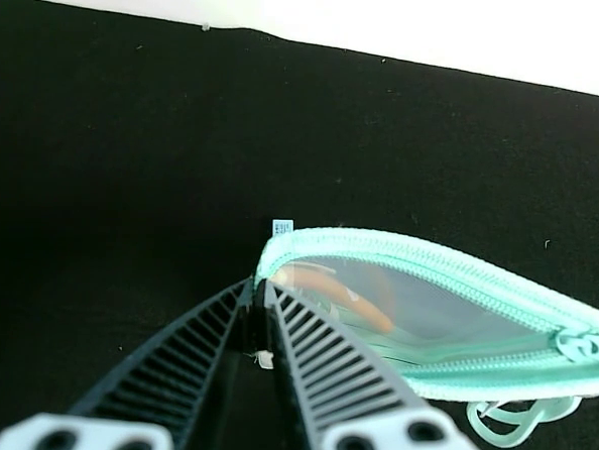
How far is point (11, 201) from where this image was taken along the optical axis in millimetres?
286

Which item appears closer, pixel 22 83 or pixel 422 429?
pixel 422 429

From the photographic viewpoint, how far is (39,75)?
30.6 cm

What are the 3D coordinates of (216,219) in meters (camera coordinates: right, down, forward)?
(-0.054, -0.004, 0.297)

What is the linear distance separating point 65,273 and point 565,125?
357 millimetres

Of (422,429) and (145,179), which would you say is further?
(145,179)

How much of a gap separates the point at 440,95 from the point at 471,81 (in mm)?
27

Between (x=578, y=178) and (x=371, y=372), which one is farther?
(x=578, y=178)

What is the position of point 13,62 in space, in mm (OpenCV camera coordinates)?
(-194, -111, 307)

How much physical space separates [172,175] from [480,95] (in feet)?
0.74

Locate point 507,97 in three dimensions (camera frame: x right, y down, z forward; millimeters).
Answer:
(152, -93, 339)

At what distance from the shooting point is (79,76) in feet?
1.01

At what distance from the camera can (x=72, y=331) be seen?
27.3 cm

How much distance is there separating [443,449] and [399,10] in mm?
330

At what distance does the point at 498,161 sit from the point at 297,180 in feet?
0.47

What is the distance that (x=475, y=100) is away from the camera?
336 mm

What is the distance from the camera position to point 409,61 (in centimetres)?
33.6

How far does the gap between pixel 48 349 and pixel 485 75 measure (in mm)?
347

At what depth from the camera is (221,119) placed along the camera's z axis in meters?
0.31

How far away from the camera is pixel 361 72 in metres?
0.33

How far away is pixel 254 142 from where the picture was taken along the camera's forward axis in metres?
0.31
